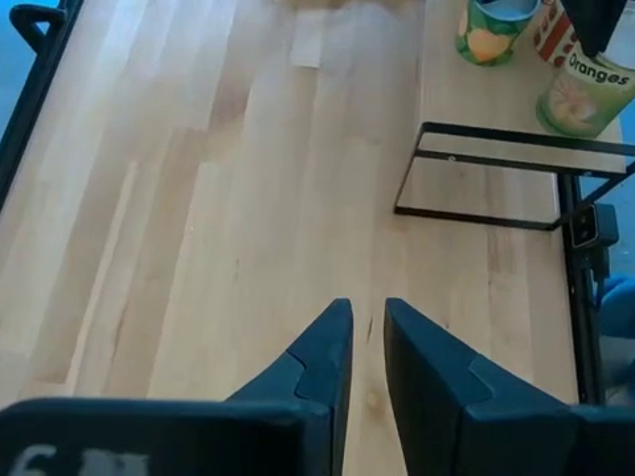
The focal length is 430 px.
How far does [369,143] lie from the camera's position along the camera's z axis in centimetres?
58.1

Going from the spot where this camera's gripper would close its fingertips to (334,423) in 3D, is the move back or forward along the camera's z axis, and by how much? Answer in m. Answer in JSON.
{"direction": "back", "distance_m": 0.051}

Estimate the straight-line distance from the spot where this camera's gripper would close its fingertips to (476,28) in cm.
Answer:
39.9

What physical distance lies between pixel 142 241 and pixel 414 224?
1.119 ft

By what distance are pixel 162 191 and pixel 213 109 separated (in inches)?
5.52

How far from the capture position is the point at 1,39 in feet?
5.838

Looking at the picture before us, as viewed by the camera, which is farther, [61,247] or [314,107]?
[314,107]

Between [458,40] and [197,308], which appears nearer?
[458,40]

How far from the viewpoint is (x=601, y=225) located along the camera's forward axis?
1.546ft

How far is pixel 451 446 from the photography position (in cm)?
6.2

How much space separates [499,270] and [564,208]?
0.125m

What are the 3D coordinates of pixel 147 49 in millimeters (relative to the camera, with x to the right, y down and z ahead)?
(-254, -283, 645)

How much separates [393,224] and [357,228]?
0.045m

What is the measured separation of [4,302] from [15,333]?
0.141 ft

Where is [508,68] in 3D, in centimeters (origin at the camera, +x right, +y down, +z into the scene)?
(19.9, -17.7, 44.0)

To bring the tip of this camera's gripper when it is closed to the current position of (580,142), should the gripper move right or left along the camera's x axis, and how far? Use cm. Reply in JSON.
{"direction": "right", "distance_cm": 21.8}

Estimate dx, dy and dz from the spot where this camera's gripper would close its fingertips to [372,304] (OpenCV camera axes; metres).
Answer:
(0.053, 0.058, 0.393)

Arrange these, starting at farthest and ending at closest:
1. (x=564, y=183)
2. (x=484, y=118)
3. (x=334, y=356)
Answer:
(x=564, y=183)
(x=484, y=118)
(x=334, y=356)

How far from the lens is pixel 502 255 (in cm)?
52.2

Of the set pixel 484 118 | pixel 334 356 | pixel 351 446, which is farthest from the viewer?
pixel 351 446

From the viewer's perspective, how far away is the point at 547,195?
551mm

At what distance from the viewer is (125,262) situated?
525mm

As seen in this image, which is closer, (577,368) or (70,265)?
(577,368)

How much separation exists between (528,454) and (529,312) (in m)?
0.513

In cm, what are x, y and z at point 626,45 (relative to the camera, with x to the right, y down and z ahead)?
(24.1, -15.0, 32.7)

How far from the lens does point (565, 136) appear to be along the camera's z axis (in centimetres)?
40.1

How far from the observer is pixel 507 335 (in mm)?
487
